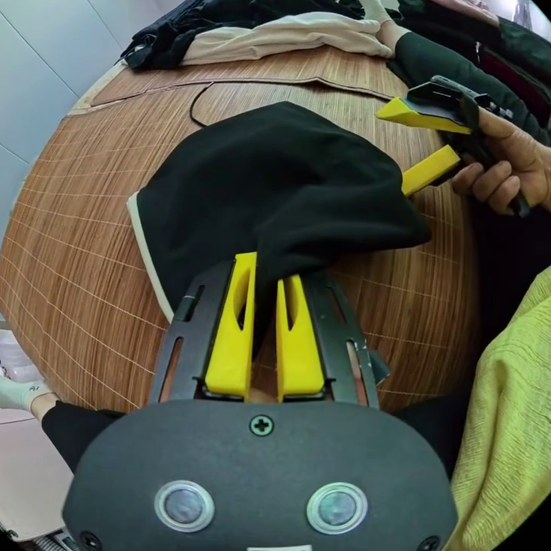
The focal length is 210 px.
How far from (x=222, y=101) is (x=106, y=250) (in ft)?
1.260

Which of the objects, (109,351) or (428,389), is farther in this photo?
(109,351)

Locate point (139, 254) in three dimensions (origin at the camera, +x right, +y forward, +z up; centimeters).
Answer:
(-22.1, 30.0, 3.2)

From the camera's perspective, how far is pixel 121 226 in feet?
1.032

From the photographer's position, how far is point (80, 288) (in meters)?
0.305

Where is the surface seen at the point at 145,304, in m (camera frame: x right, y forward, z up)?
(-0.197, 0.285, -0.047)

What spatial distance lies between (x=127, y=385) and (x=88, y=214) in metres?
0.359

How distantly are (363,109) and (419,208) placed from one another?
8.61 inches

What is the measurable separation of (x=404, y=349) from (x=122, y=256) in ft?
1.506

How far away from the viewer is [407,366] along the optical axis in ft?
0.808

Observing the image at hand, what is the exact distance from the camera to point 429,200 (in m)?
0.270

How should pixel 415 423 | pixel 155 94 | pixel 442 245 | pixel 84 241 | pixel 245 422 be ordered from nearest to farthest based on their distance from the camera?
pixel 245 422, pixel 415 423, pixel 442 245, pixel 84 241, pixel 155 94

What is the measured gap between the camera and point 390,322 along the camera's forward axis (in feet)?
0.839

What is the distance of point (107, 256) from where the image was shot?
0.308 meters

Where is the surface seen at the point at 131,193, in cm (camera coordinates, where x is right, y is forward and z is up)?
(-27.5, 32.6, 15.5)

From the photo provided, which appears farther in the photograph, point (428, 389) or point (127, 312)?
point (127, 312)

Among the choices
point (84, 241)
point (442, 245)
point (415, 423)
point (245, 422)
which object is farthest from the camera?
point (84, 241)

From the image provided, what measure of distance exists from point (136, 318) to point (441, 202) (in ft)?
1.697

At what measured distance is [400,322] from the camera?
0.835 ft

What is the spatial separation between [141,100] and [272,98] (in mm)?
402

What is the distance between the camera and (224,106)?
1.115ft

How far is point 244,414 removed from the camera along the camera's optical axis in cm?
5.1
